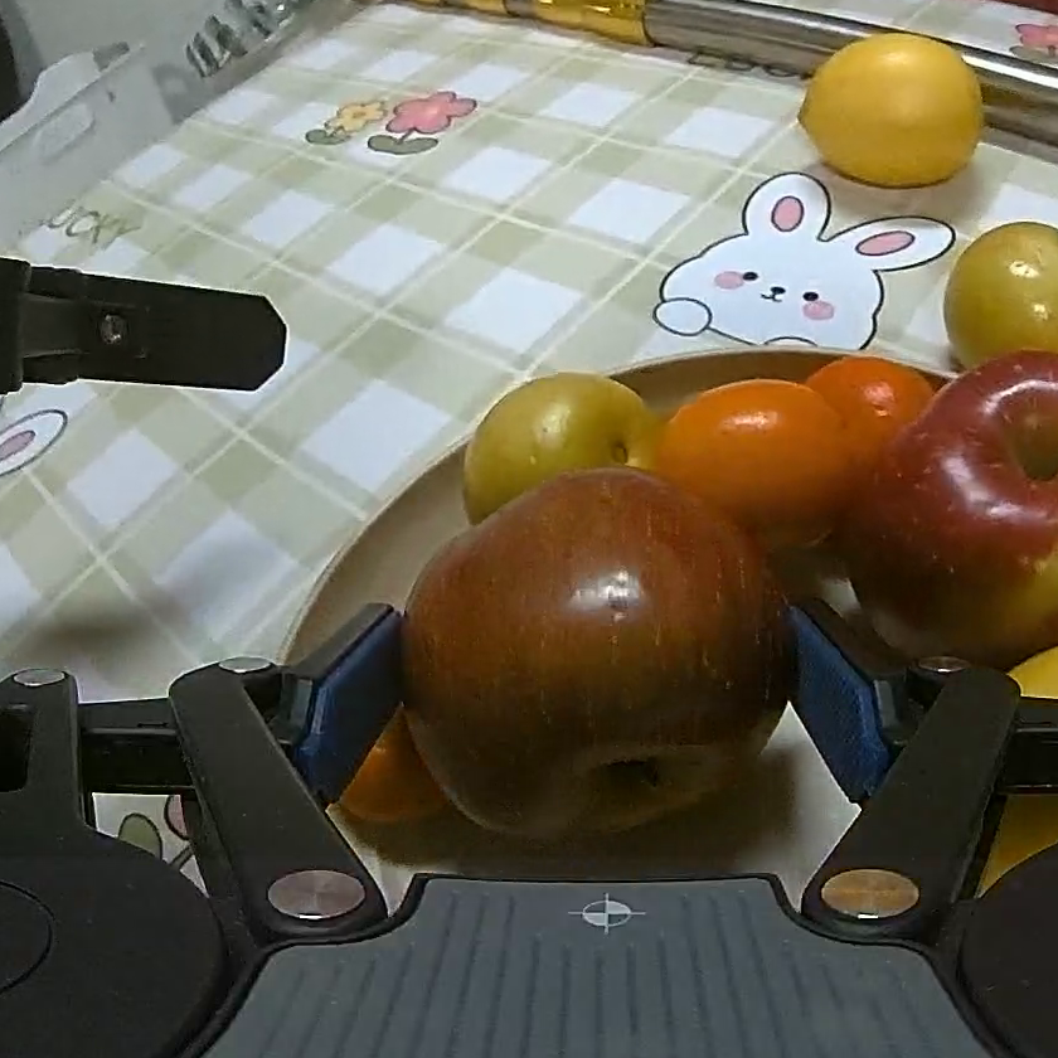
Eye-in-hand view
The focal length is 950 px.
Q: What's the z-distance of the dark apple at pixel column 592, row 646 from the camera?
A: about 0.11m
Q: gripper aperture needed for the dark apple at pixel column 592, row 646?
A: about 0.05m
